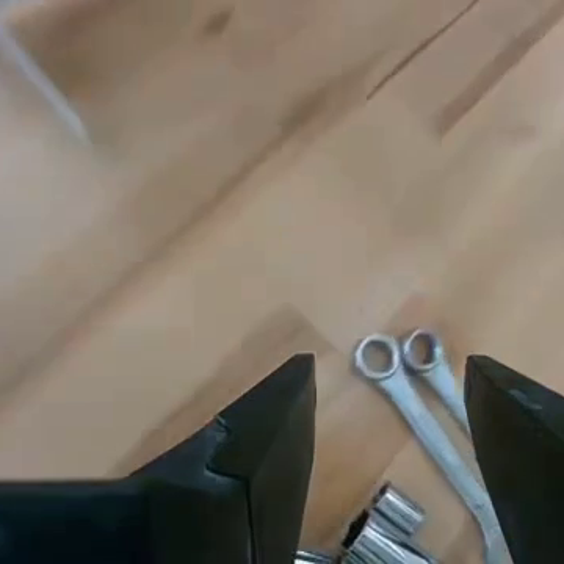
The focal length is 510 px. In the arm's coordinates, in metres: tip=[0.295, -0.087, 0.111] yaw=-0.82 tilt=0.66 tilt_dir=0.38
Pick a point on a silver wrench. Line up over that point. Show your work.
Silver wrench: pixel (392, 381)
Where the gripper would land: (293, 399)
Gap right in the image ~ 0.046 m
Gap up in the image ~ 0.009 m
Image right, in the arm's axes = (cos(yaw), sin(yaw)) = (cos(-0.82), sin(-0.82)) = (0.682, -0.731)
Image up, in the arm's axes = (-sin(yaw), cos(yaw)) = (0.731, 0.682)
Move = gap right * image right + gap up * image up = 0.046 * (0.682, -0.731) + 0.009 * (0.731, 0.682) = (0.038, -0.027) m
Target = tip + move = (0.295, -0.087) + (0.038, -0.027) = (0.333, -0.114) m
Distance to move = sqrt(0.038**2 + (-0.027)**2) = 0.047 m
Lined up before the move (within 0.02 m)? 0.047 >= 0.02, so no
